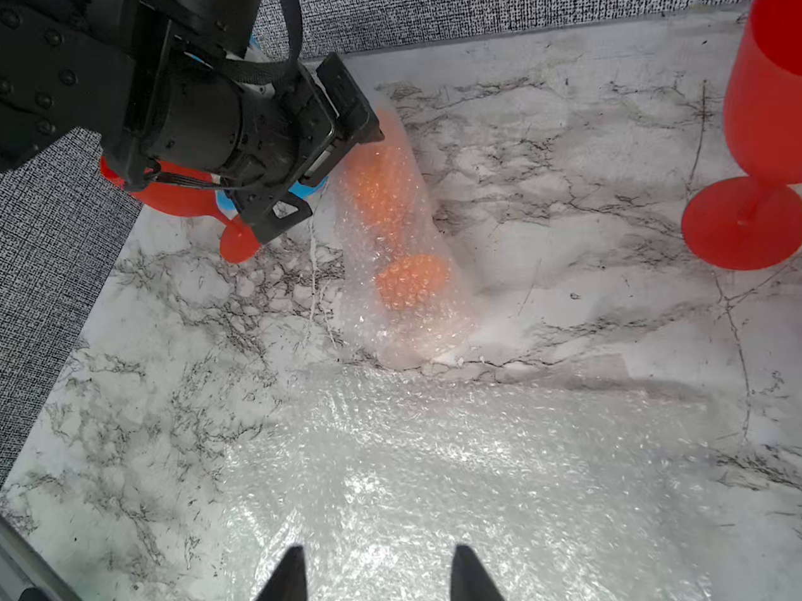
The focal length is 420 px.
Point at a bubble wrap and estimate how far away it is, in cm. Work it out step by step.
Location: (400, 467)
Opposite edges: (226, 543), (677, 545)
Size in the image = √((677 − 226)² + (545 − 543)²) = 451 px
Real size ≈ 37.6 cm
Depth = focal length × real size ÷ size in the image = 420 × 37.6 ÷ 451 = 35.0 cm
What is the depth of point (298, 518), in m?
0.395
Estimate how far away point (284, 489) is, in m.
0.413
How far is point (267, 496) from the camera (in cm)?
41.8
